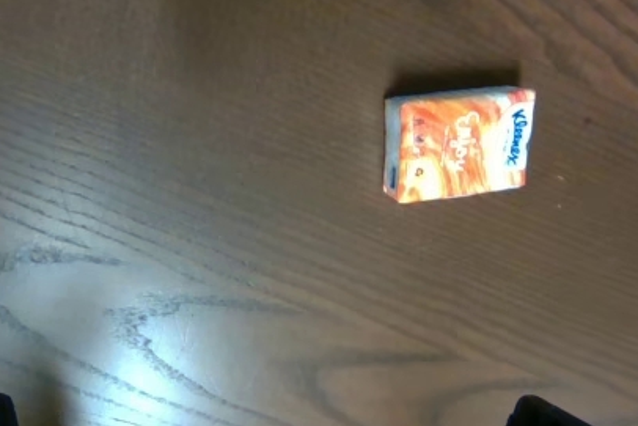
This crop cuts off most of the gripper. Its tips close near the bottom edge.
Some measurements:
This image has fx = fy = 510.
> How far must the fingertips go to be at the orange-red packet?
8.3 inches
